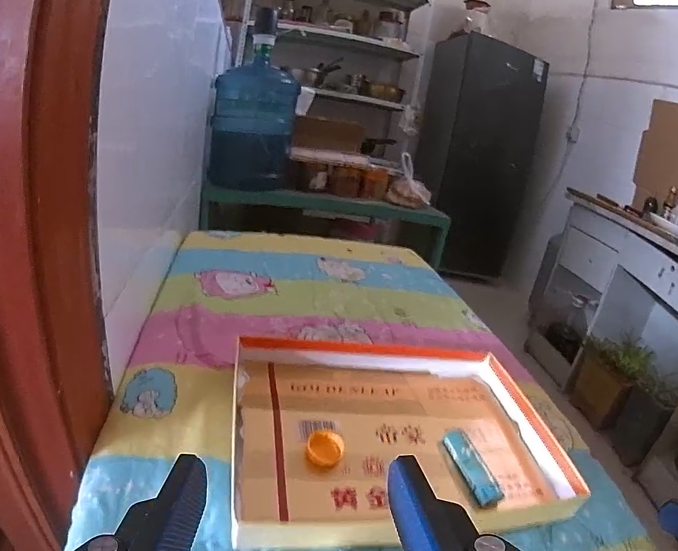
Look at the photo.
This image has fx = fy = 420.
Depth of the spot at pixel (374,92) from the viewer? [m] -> 2.26 m
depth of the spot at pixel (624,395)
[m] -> 1.21 m
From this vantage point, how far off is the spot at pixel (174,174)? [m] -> 0.65 m
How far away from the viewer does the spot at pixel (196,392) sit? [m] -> 0.37 m
